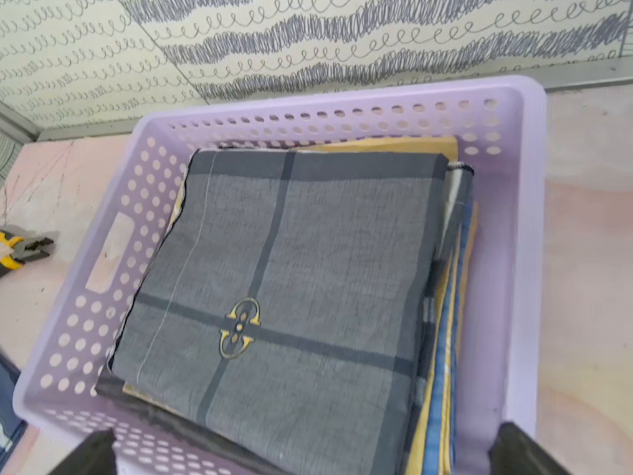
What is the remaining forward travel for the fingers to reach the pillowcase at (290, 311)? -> 15.7 centimetres
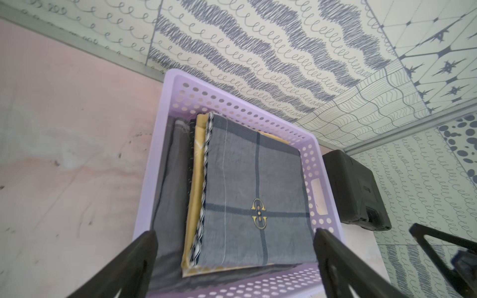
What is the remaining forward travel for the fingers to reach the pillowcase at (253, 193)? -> 12.6 centimetres
